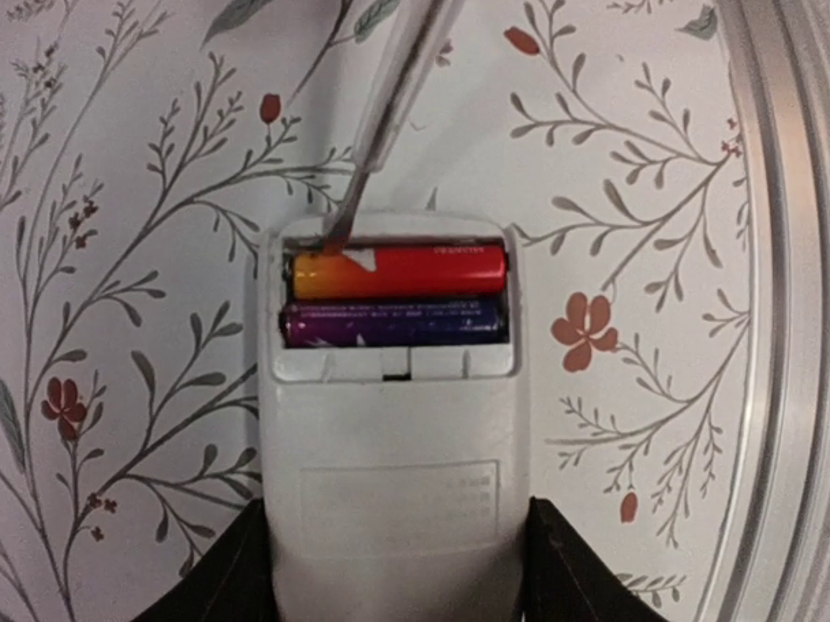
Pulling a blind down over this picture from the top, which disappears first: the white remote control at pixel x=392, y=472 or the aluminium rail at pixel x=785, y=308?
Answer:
the aluminium rail
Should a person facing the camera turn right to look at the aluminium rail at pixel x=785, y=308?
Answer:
no
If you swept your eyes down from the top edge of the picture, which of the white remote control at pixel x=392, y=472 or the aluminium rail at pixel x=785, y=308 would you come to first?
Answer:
the aluminium rail
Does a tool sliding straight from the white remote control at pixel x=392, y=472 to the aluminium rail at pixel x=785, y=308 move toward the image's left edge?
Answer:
no
